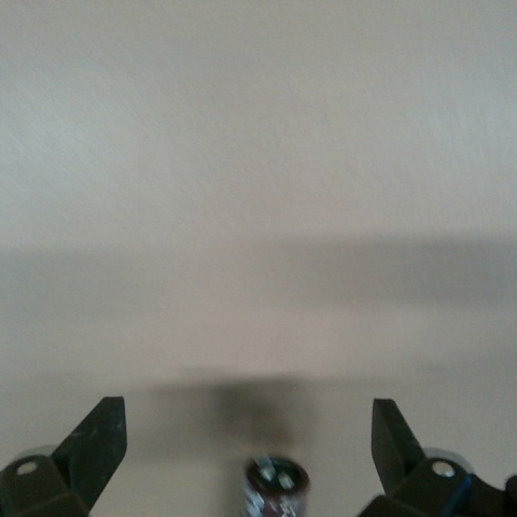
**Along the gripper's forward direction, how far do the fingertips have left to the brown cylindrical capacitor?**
1.7 centimeters.

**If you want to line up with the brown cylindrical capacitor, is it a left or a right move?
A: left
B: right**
B

